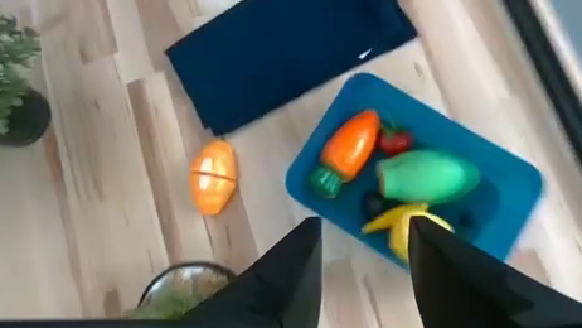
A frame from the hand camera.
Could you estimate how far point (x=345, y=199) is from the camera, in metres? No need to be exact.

Point (x=345, y=199) sits about 0.39 metres away.

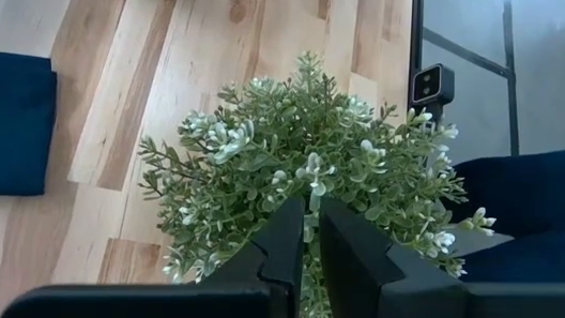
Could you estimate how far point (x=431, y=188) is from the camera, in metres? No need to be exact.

Point (x=431, y=188) sits about 0.18 metres away.

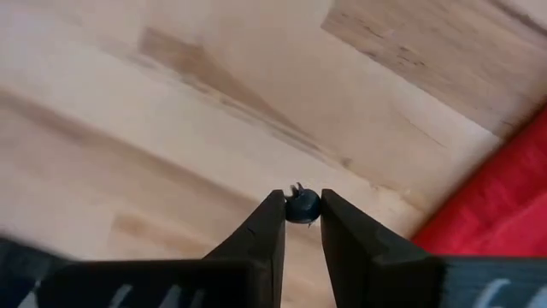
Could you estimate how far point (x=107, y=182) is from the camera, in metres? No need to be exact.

Point (x=107, y=182) sits about 0.15 metres away.

